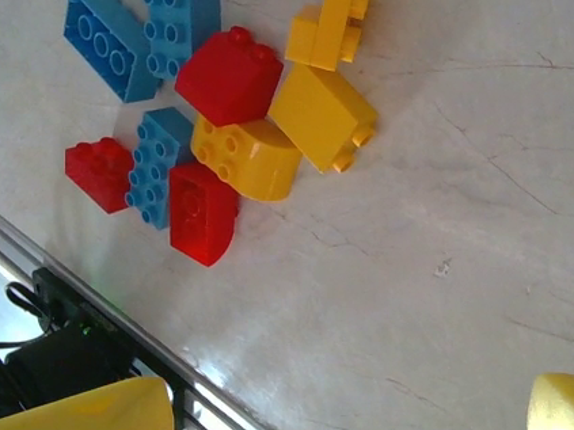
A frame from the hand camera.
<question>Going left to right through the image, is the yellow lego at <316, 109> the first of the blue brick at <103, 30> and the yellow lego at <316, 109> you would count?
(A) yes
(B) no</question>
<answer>(B) no</answer>
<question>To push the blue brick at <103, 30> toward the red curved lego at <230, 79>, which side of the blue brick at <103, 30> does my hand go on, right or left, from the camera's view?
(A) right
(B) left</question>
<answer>(B) left</answer>
